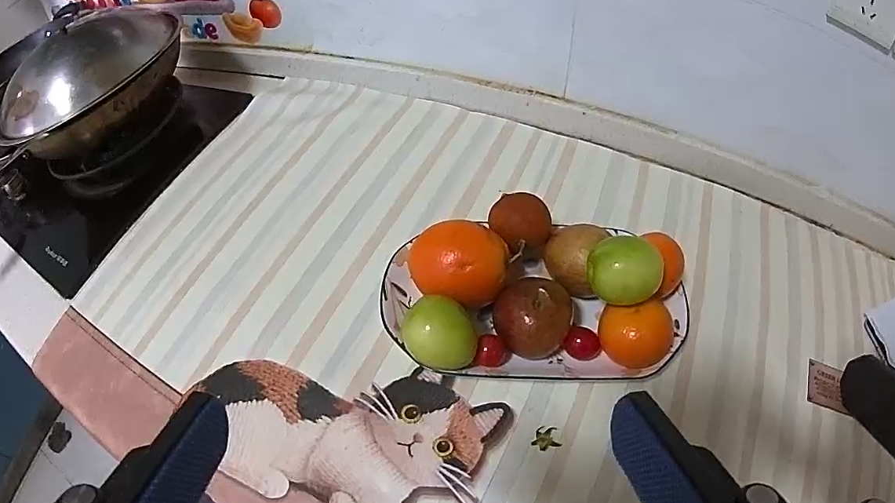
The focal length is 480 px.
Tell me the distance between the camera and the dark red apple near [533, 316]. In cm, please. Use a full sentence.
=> Along the camera's viewing axis, the dark red apple near [533, 316] is 35.4 cm out.
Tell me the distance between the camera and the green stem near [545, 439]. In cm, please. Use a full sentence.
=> Along the camera's viewing axis, the green stem near [545, 439] is 35.0 cm out.
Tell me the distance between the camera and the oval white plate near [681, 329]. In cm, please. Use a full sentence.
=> Along the camera's viewing axis, the oval white plate near [681, 329] is 37.1 cm out.
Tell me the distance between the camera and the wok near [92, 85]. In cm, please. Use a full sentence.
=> Along the camera's viewing axis, the wok near [92, 85] is 45.9 cm out.
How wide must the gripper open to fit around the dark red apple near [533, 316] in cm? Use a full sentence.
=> The dark red apple near [533, 316] measures 6.2 cm across.
